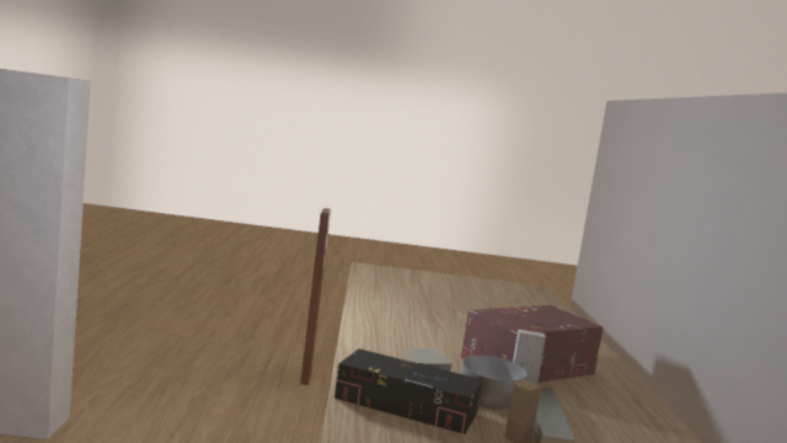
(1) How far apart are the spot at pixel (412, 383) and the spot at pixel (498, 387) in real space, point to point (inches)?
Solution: 6.0
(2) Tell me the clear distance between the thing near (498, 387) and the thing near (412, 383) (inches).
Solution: 0.6
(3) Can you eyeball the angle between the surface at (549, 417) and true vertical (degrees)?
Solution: 90
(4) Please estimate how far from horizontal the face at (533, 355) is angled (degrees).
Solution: 90
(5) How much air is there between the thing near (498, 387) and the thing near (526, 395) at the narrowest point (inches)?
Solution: 2.5
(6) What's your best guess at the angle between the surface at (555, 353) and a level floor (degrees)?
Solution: 90
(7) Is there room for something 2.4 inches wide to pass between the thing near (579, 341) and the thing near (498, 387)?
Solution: no
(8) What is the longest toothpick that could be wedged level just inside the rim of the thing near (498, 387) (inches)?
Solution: 4.1
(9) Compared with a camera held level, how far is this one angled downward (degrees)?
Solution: 9
